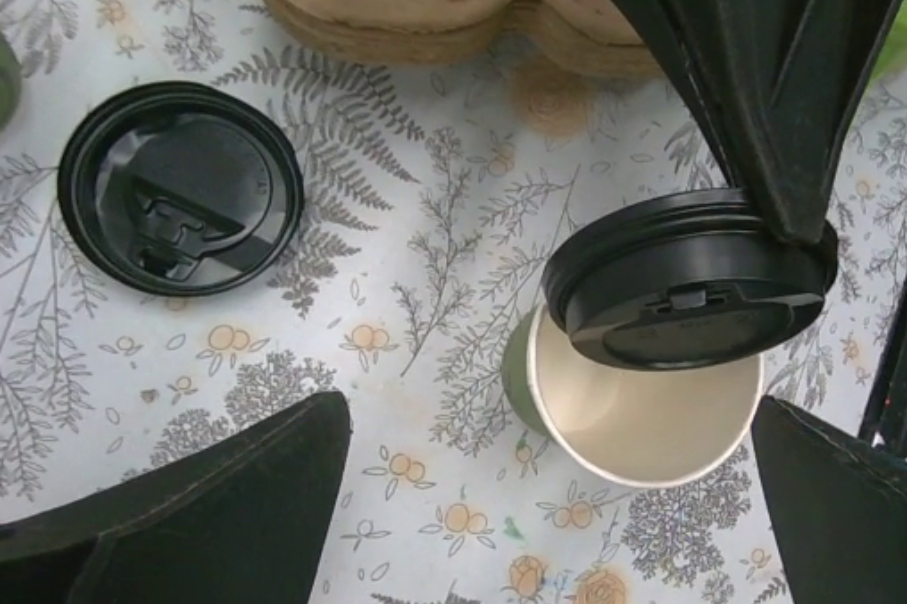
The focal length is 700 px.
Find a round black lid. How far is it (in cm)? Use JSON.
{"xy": [181, 179], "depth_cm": 29.3}
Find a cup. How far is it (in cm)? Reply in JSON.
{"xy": [645, 429], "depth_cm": 28.4}
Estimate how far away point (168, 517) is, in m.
0.08
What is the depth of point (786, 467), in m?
0.13
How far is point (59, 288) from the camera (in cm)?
28.8
